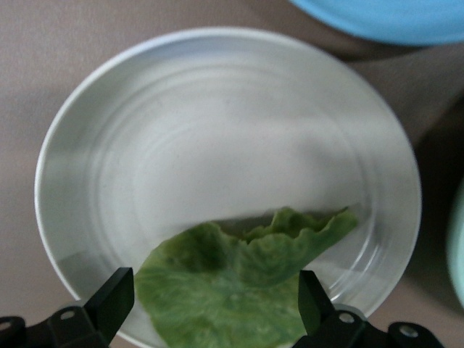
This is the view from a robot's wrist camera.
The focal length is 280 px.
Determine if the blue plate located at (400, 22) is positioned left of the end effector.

no

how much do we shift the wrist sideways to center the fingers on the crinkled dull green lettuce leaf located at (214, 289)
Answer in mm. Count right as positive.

-2

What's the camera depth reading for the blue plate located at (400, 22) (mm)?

117

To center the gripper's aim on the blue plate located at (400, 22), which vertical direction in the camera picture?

up

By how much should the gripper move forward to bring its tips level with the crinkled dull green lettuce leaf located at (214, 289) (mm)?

12

